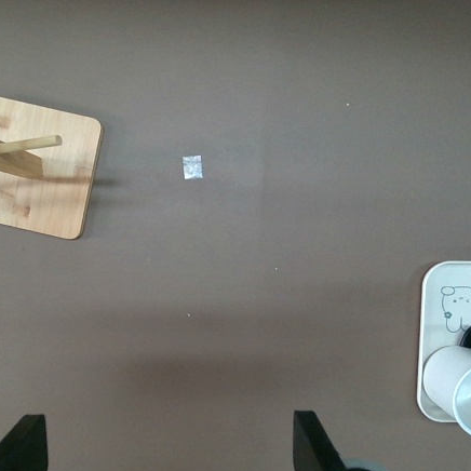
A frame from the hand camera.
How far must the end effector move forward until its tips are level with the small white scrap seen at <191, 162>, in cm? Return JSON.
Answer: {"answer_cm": 39.7}
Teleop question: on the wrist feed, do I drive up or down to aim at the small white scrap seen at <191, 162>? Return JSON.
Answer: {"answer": "up"}
